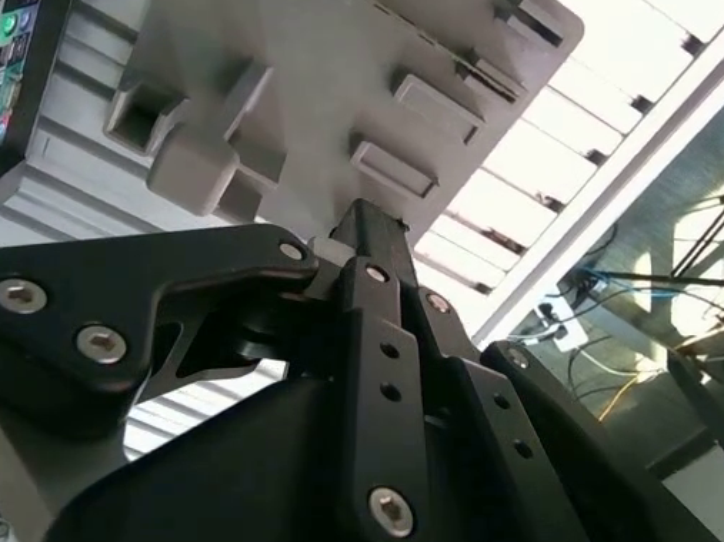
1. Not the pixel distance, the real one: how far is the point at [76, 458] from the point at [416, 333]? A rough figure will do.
Approximately 7cm.
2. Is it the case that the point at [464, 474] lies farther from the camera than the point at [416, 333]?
No.
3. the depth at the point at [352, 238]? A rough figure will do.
The point at [352, 238] sits about 15cm away.
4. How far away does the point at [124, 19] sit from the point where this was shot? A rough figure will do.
32cm.
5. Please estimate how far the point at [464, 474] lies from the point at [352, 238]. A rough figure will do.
They're about 8cm apart.
